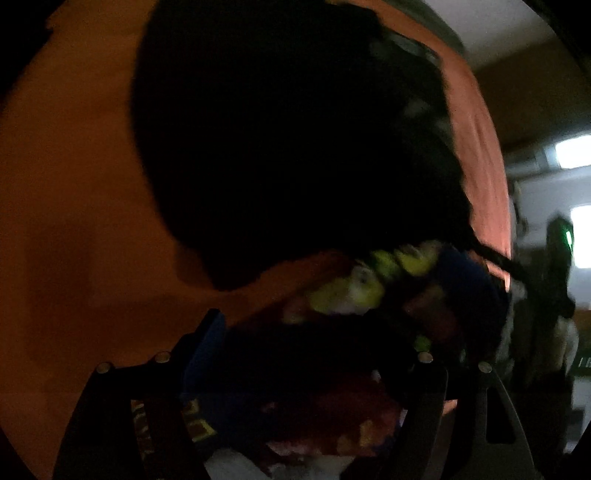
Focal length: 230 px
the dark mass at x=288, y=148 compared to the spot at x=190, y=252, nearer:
spot at x=190, y=252
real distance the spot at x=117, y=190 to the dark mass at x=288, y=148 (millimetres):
167
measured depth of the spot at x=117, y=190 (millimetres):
150
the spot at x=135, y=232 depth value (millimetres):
159
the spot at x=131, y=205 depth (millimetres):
157
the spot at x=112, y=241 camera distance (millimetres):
150
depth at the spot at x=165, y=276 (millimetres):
169
